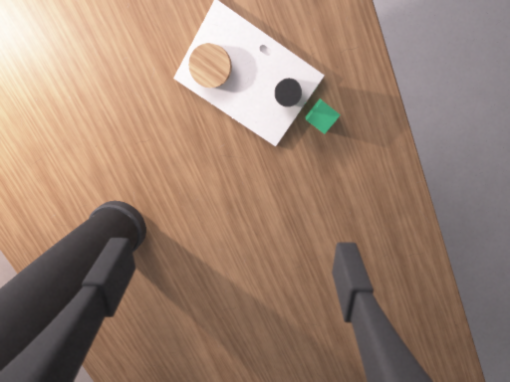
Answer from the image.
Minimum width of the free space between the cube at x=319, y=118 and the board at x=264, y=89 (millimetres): 11 mm
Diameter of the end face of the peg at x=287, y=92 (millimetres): 33 mm
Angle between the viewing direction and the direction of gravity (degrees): 20 degrees
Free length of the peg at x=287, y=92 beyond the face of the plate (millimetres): 41 mm
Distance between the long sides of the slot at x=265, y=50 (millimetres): 9 mm
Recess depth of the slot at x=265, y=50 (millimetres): 4 mm
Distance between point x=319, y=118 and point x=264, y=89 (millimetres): 83 mm
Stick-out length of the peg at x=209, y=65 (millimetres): 15 mm
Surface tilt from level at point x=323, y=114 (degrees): 0 degrees
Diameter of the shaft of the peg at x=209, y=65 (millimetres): 54 mm
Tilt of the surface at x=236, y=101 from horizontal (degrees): 0 degrees
